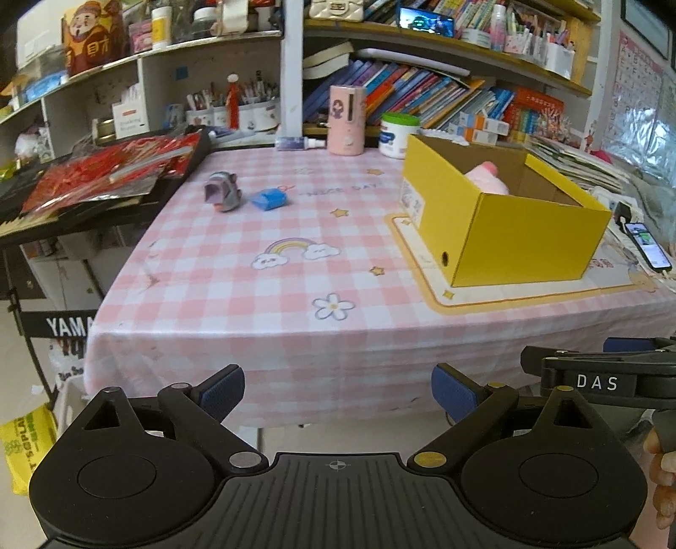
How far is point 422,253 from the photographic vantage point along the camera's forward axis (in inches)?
15.83

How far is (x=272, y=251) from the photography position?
0.387 metres

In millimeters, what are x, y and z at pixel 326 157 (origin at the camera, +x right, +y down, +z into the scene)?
(-30, -307, 676)

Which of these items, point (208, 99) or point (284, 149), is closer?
point (284, 149)

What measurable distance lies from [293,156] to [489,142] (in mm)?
588

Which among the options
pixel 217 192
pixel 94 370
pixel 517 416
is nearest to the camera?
pixel 517 416

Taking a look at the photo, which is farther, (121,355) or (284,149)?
(284,149)

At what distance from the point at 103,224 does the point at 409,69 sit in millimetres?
846

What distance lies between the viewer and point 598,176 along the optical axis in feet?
2.024

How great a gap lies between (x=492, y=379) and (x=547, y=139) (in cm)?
74.0

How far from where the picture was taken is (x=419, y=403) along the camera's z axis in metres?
0.406

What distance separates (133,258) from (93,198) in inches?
6.98

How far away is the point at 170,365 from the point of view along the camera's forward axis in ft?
1.003

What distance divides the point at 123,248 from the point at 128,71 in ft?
2.169

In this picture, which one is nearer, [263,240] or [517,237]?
[517,237]

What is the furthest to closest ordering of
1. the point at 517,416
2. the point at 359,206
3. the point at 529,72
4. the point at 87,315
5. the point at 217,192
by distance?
1. the point at 87,315
2. the point at 529,72
3. the point at 359,206
4. the point at 217,192
5. the point at 517,416

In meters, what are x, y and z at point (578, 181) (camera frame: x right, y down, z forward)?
(0.657, -0.302, 0.644)

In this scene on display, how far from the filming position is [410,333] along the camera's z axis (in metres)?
0.309

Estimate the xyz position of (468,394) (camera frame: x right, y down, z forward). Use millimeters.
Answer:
(46, 37, 101)

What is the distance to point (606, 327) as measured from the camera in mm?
369

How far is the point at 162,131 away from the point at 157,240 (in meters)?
0.469

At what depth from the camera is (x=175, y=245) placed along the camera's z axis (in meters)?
0.392

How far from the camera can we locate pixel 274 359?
31.1 centimetres
